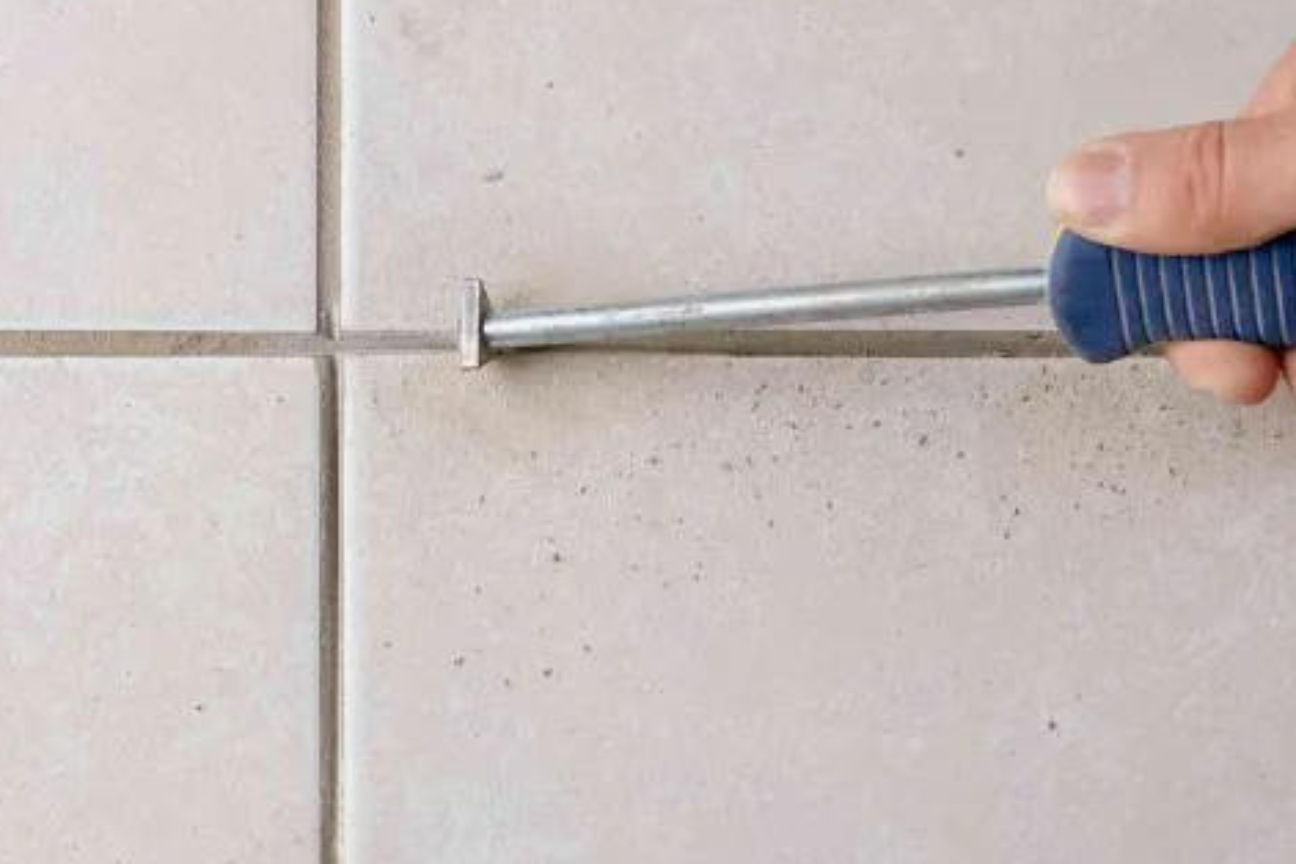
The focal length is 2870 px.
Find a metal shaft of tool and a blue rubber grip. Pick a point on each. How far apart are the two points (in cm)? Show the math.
Metal shaft of tool: at (752, 309), depth ≈ 65.3 cm
Blue rubber grip: at (1231, 290), depth ≈ 61.1 cm
Offset in the image plane ≈ 10.2 cm
Depth offset = 65.3 − 61.1 = 4.2 cm
Straight-line distance = √(offset in the image plane² + depth offset²) = √(10.2² + 4.2²) = 11.0 cm
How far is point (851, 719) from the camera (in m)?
0.688
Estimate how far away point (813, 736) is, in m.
0.688
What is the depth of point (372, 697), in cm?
68.8
